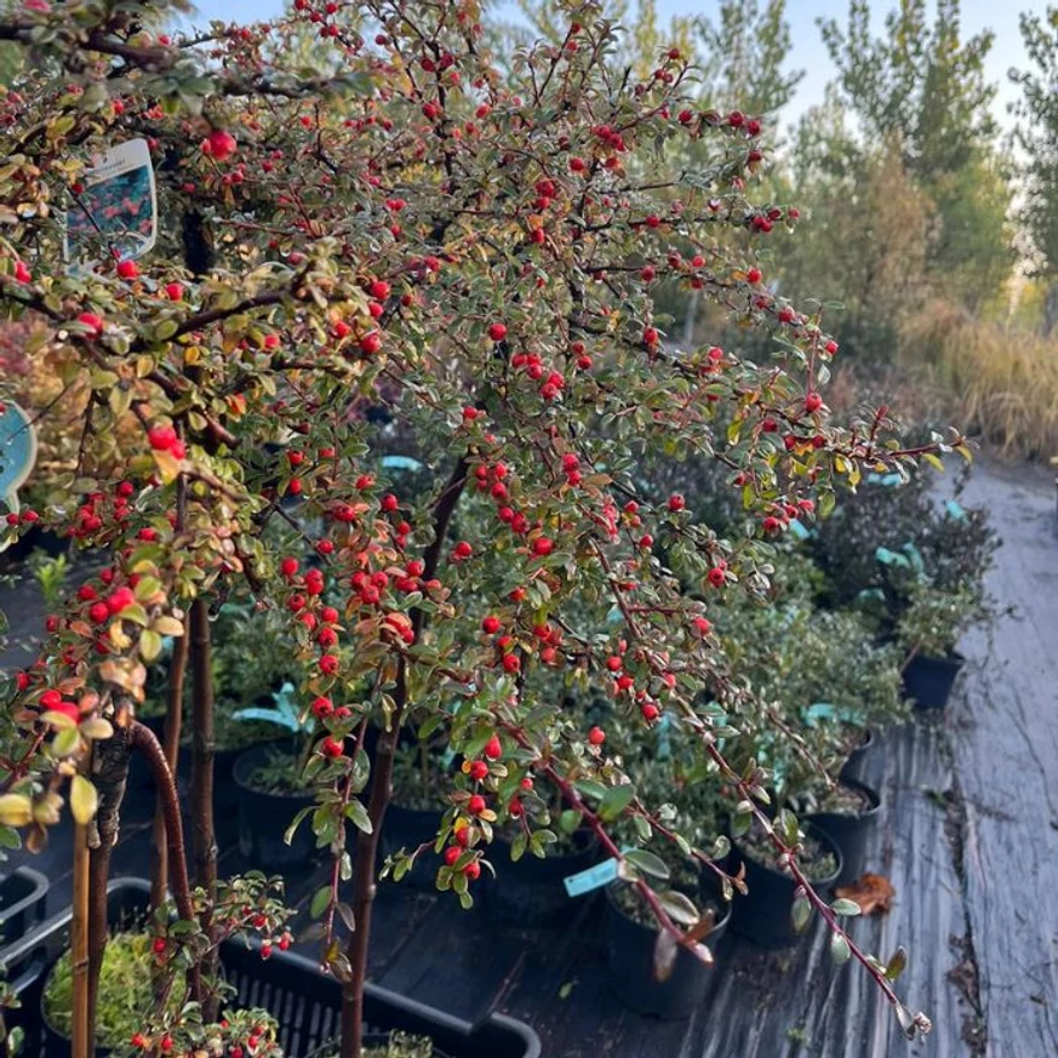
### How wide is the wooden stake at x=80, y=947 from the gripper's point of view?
1.3 centimetres

